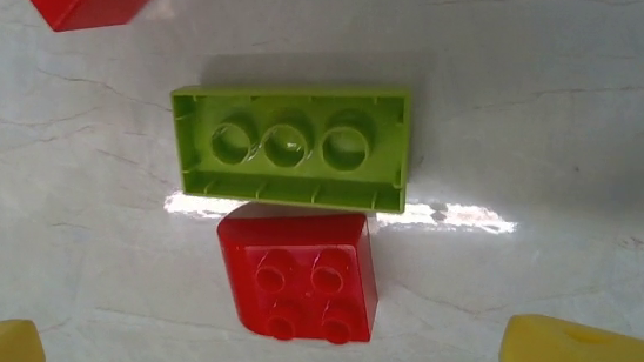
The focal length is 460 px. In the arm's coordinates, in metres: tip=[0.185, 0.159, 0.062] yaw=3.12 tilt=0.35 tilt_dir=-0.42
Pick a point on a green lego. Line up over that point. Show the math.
Green lego: pixel (329, 147)
Going straight down, the gripper lands at: (311, 255)
Error right in the picture ≈ 0.002 m
Error up in the picture ≈ 0.028 m
Picture right, in the arm's axes = (cos(yaw), sin(yaw)) = (cos(3.12), sin(3.12)) = (-1.000, 0.022)
Picture up, in the arm's axes = (-sin(yaw), cos(yaw)) = (-0.022, -1.000)
Move = error right * picture right + error up * picture up = 0.002 * (-1.000, 0.022) + 0.028 * (-0.022, -1.000) = (-0.003, -0.028) m
Target = tip + move = (0.185, 0.159) + (-0.003, -0.028) = (0.182, 0.131) m
Length of the move = sqrt((-0.003)^2 + (-0.028)^2) = 0.028 m
Lined up before the move (within 0.02 m)? 0.028 >= 0.02, so no
